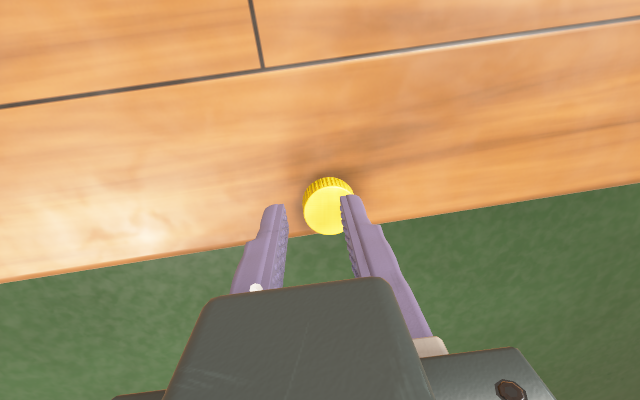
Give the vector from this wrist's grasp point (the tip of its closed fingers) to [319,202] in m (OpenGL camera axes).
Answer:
(0.003, 0.006, -0.011)

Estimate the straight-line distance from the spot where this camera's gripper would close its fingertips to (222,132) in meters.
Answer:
0.070

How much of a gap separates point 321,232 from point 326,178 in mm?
34

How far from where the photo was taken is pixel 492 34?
16.5 cm

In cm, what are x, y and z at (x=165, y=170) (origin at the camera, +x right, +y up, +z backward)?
(-9.2, 1.8, -17.9)

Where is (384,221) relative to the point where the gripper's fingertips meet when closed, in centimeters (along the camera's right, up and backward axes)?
(4.8, -0.8, -4.1)

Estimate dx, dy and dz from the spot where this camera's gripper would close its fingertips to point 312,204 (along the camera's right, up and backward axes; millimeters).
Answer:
(-1, 5, -12)

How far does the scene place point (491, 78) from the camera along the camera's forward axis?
0.573 ft

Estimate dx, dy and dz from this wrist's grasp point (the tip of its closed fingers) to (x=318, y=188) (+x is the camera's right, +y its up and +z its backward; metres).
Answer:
(0.003, 0.014, -0.010)

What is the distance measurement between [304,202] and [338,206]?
0.021 meters

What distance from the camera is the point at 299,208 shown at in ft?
0.650

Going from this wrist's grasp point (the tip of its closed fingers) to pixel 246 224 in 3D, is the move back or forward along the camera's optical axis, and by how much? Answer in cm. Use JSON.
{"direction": "forward", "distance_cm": 3.1}

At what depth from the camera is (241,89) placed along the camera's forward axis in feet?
0.541

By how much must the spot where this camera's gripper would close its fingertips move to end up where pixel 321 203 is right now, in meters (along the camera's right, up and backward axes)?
(0.004, 0.005, -0.012)

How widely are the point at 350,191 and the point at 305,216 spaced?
0.031 meters

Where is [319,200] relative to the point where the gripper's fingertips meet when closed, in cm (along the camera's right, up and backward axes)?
(0.3, 0.7, -1.1)

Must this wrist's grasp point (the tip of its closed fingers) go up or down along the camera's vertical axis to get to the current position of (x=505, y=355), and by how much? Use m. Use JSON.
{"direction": "down", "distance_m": 0.022}

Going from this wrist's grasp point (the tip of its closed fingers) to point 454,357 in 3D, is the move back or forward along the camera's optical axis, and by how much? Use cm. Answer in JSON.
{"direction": "back", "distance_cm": 11.1}

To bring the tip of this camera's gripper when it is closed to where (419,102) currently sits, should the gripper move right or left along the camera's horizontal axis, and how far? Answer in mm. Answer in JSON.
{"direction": "right", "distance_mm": 62}

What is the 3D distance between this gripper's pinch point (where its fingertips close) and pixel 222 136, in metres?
0.069
